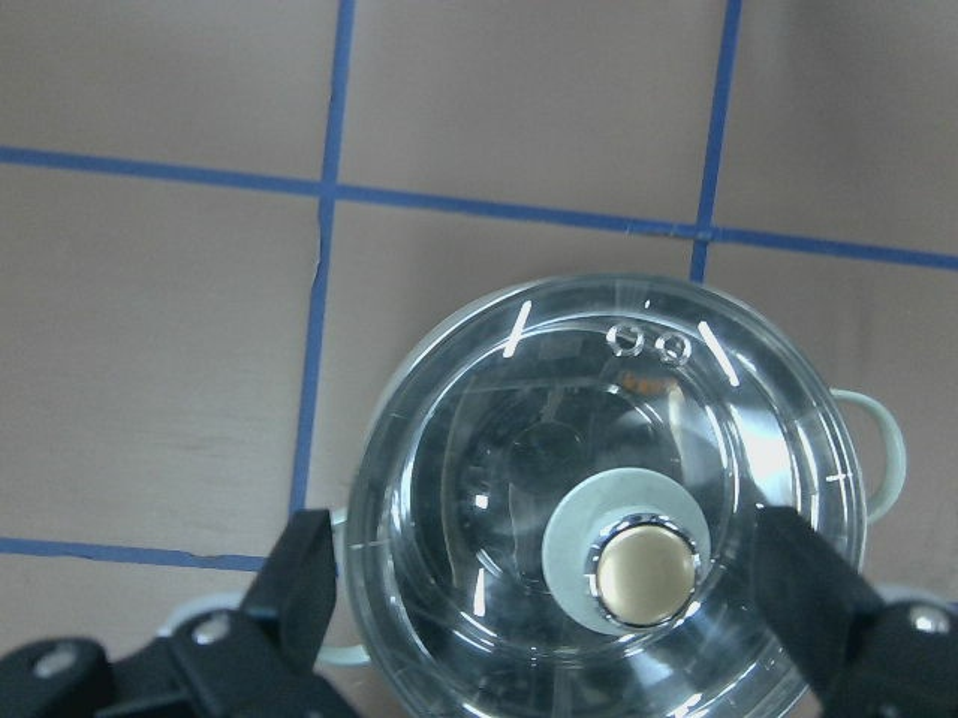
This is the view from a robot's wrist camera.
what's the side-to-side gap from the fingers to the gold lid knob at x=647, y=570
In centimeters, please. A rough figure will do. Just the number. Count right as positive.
4

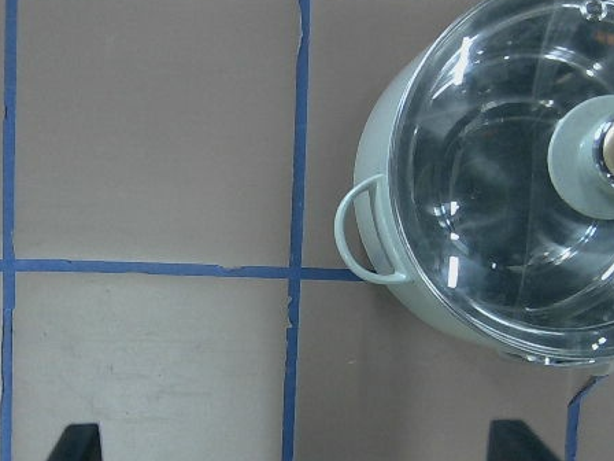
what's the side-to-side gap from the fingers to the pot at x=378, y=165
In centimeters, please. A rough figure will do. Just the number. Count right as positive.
7

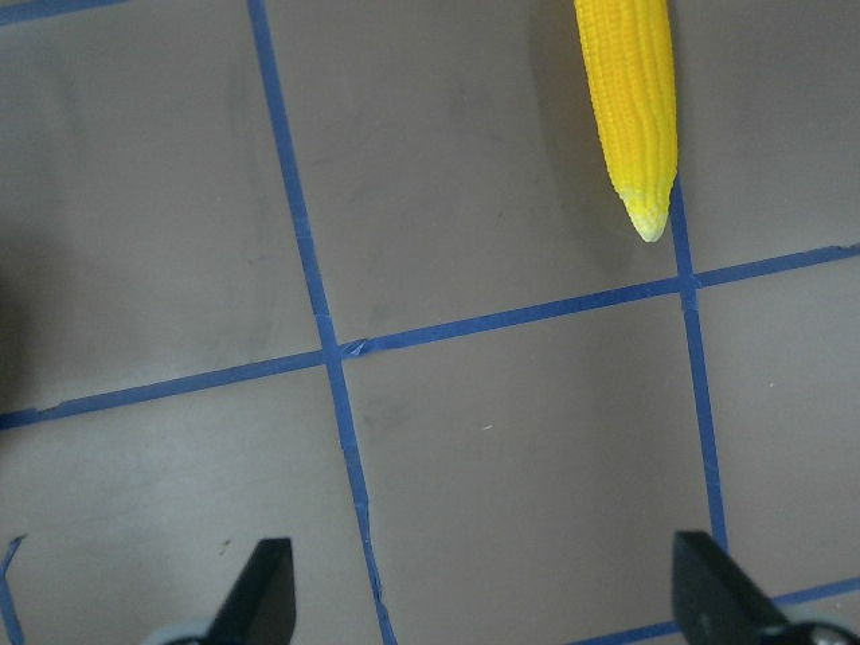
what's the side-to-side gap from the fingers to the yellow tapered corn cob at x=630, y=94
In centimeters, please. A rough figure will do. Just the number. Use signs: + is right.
10

